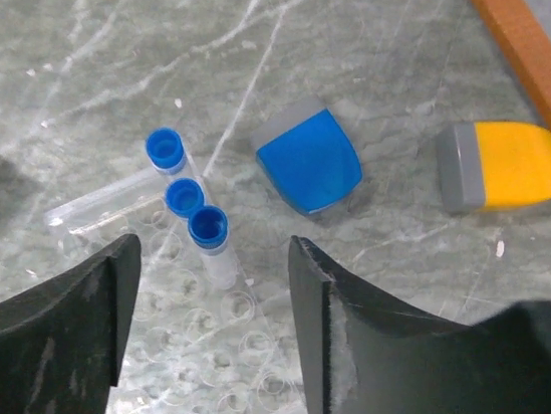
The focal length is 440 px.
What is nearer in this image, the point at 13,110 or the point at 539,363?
the point at 539,363

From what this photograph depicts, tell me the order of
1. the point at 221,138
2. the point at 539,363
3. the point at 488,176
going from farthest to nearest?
the point at 221,138, the point at 488,176, the point at 539,363

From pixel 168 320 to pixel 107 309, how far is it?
0.108 m

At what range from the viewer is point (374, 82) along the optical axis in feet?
0.828

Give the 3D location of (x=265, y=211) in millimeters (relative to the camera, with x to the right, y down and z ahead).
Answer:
(-6, 2, 234)

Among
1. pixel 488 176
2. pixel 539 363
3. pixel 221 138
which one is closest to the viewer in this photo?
pixel 539 363

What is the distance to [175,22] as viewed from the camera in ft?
0.838

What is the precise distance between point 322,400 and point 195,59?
0.207 m

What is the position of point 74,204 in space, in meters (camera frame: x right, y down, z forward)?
(-0.111, -0.001, 0.230)

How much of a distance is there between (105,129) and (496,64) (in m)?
0.226

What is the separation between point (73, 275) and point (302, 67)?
7.43 inches

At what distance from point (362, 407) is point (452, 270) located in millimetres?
175

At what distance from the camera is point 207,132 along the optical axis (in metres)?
0.242

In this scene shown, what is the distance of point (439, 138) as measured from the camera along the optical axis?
0.239 m

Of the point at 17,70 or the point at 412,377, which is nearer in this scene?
the point at 412,377

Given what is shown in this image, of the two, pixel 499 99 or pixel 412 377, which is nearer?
pixel 412 377

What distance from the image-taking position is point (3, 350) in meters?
0.060

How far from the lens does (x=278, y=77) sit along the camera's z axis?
0.822ft

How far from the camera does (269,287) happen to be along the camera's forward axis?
0.226 metres

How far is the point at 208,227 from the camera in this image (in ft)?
0.481

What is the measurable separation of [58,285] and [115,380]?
4.3 centimetres

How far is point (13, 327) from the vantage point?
72 mm

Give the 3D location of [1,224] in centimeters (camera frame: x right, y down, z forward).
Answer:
(-15.2, 1.0, 22.6)
